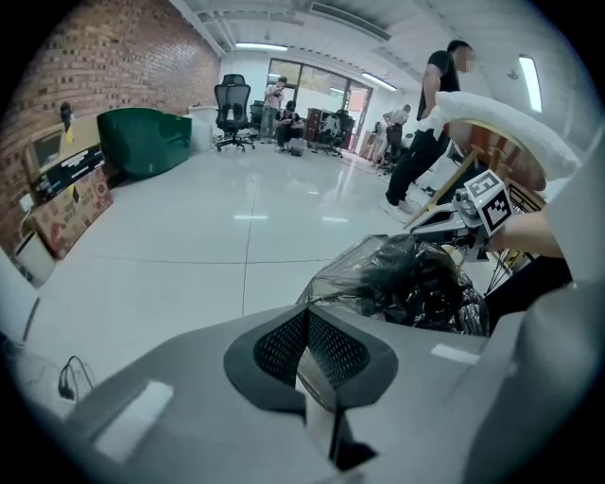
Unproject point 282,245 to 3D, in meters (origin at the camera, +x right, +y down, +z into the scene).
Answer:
(-0.093, 0.031, 0.595)

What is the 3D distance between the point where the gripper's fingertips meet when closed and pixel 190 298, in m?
0.444

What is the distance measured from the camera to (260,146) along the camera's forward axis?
8.586 ft

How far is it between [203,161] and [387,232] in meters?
2.028

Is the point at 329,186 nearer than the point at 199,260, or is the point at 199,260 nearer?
the point at 199,260

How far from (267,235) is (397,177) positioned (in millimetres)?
1125

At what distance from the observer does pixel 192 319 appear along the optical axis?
30.5 centimetres

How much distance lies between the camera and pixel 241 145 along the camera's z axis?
193.3 cm

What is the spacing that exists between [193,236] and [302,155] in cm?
242.2

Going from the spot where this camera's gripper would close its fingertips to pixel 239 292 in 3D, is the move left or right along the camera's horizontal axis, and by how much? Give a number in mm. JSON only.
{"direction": "left", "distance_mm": 209}

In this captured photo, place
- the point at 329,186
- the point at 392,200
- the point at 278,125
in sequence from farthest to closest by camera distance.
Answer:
the point at 278,125 > the point at 329,186 > the point at 392,200

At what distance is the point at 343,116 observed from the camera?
2.681m

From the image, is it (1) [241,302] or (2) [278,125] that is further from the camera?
(2) [278,125]

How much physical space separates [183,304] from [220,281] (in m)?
0.137

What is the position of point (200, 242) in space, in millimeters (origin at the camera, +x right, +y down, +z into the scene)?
(-428, 19, 515)

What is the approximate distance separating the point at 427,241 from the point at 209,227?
2.508 feet

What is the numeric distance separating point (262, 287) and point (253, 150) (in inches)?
95.96

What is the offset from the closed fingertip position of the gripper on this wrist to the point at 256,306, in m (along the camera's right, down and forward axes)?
(-0.148, 0.149, 0.274)

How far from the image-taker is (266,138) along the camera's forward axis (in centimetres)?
313.8

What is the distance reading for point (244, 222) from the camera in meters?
0.662

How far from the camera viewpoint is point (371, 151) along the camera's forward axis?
394.6 centimetres

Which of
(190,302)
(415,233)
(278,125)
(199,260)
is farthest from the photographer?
(278,125)

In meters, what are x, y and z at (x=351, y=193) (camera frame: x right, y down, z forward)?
(0.438, -0.419, 1.266)

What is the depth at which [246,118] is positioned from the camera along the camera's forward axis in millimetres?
1676

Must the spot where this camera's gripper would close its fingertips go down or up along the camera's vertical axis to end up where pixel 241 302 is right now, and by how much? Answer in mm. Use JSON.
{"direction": "down", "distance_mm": 140}

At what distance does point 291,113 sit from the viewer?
208.0 centimetres

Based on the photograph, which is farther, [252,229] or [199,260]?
[252,229]
